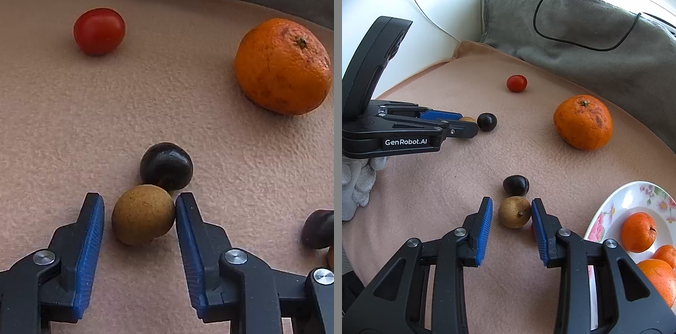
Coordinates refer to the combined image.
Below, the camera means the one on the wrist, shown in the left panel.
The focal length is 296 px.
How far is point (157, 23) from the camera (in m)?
0.23
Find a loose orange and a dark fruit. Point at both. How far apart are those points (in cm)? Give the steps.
Loose orange: pixel (284, 66), depth ≈ 16.2 cm
Dark fruit: pixel (166, 165), depth ≈ 13.1 cm
Gap in the image plane ≈ 9.3 cm
Depth gap = 16.2 - 13.1 = 3.1 cm
Total distance = sqrt(gap in the image plane^2 + depth gap^2) = sqrt(9.3^2 + 3.1^2) = 9.8 cm
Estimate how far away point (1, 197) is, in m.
0.12
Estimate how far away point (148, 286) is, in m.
0.11
